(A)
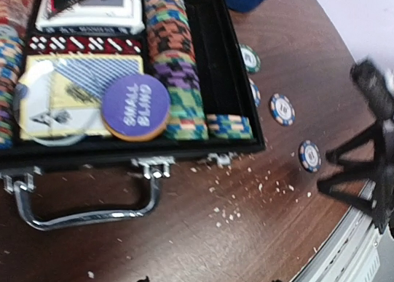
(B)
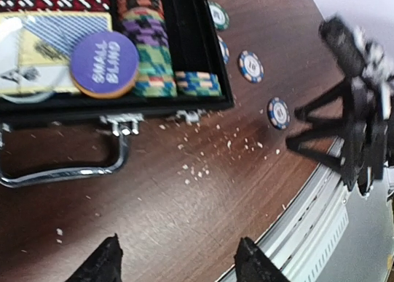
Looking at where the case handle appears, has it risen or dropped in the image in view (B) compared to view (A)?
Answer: risen
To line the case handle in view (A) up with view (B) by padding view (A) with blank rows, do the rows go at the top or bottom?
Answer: bottom
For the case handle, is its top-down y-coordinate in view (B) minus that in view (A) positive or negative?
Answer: negative
